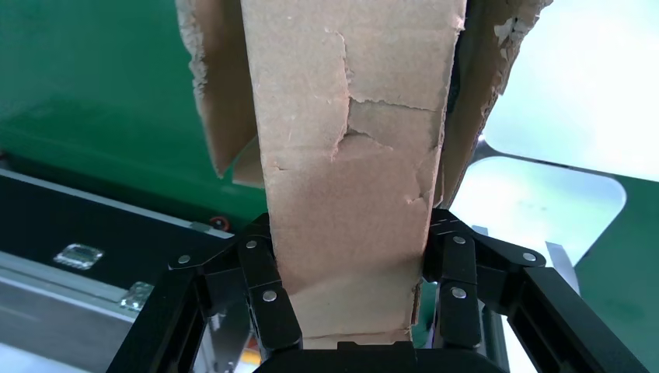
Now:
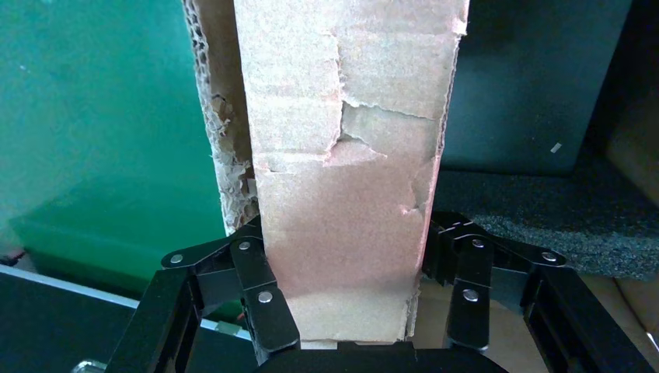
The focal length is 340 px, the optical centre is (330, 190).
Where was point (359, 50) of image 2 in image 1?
moved
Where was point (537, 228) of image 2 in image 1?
hidden
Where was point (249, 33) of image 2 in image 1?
moved
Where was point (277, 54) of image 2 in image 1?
moved
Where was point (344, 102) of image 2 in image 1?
moved
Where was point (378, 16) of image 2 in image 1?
moved
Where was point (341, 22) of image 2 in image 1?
moved
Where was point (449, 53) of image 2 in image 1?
moved
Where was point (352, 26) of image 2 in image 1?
moved
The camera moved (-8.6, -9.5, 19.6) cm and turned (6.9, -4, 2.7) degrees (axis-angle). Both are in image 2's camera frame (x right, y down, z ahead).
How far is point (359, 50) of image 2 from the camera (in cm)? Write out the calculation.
Match in image 1: it moved, so can't triangulate
Depth by eye ≈ 9.1 cm
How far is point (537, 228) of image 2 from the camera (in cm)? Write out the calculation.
Match in image 1: hidden, so can't triangulate
Depth by eye ≈ 28.1 cm
